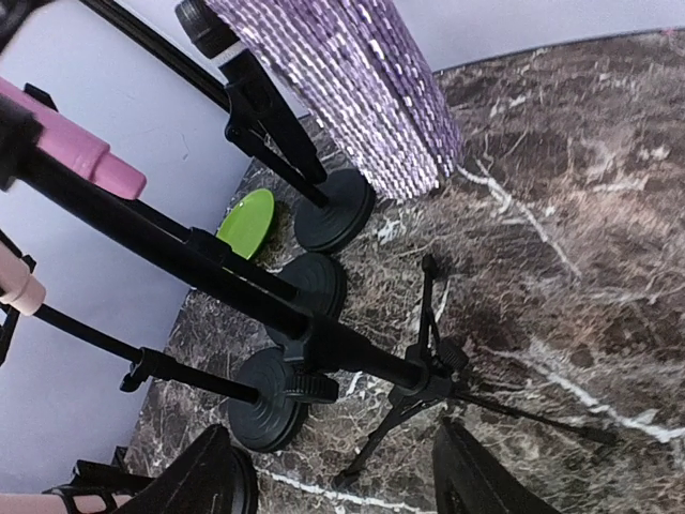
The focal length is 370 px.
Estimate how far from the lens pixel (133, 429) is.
57.8 cm

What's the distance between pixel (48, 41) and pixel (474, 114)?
70.7 cm

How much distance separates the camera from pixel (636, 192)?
20.4 cm

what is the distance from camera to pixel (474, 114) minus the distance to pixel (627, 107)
12.4 cm

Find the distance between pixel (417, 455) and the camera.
23.3 cm

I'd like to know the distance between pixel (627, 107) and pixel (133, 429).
86.1 cm

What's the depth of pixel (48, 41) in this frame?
43.9 cm

